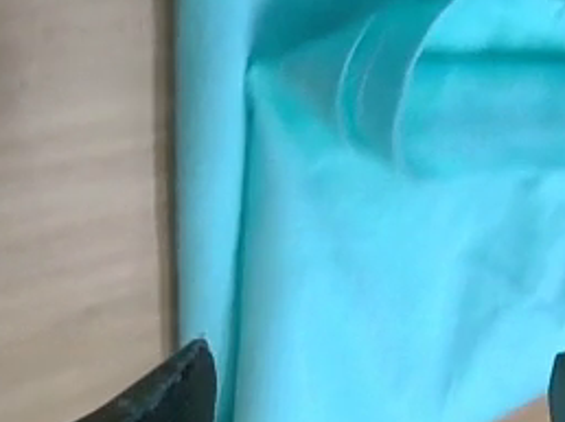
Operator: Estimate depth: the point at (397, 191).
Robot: About 25 cm from the camera.
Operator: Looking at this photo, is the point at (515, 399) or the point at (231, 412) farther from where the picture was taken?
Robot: The point at (515, 399) is deeper.
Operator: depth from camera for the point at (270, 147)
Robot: It's about 22 cm away.
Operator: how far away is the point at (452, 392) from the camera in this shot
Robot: That's 28 cm.
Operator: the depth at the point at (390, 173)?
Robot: About 24 cm from the camera.
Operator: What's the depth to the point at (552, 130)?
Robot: 24 cm, roughly.
